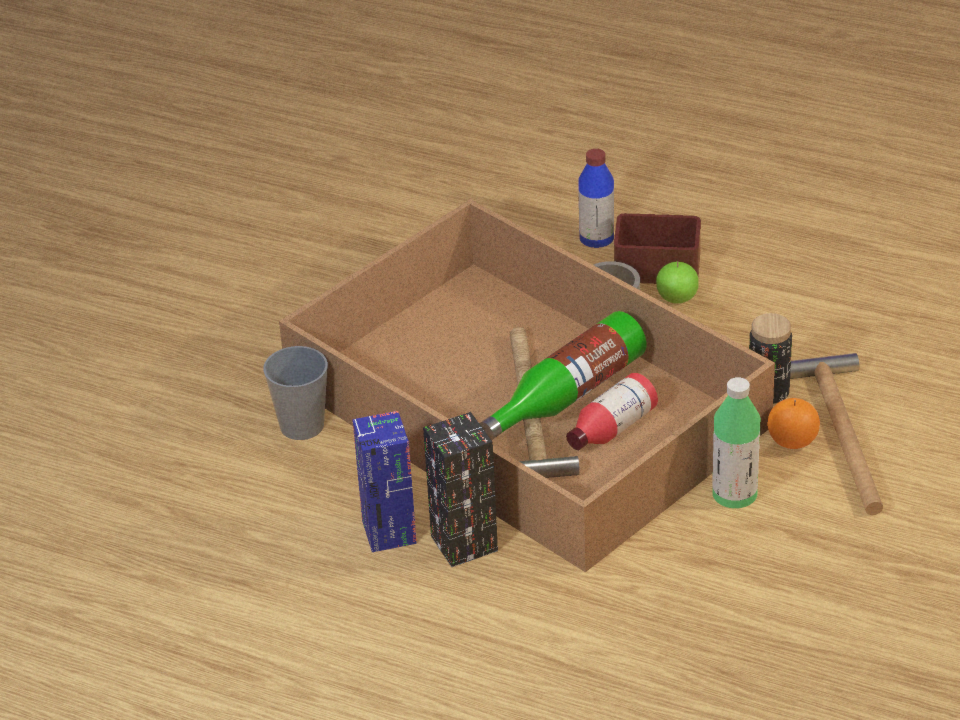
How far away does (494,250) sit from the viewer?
154.23 inches

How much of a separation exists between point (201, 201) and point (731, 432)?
1119mm

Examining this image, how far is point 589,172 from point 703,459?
59.0cm

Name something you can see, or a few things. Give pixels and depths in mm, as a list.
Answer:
- bin (656, 242): 3978 mm

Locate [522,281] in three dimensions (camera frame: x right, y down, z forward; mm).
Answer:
(65, -121, 3905)

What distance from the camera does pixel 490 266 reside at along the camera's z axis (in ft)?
12.947

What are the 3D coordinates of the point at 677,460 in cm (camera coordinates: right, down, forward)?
(27.2, 13.8, 349.6)

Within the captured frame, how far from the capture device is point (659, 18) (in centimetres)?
451.5

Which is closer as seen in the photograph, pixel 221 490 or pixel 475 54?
pixel 221 490

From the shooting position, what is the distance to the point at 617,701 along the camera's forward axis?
3.258 m

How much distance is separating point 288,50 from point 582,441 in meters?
1.212

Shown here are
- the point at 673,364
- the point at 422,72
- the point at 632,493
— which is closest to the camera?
the point at 632,493

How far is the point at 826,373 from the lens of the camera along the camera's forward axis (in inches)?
145.83

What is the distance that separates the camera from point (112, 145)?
427.6cm

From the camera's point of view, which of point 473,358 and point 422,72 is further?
point 422,72

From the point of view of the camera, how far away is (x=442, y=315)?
388.1 cm

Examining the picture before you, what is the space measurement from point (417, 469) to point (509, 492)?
0.624ft

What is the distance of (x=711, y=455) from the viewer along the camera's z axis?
140.18 inches
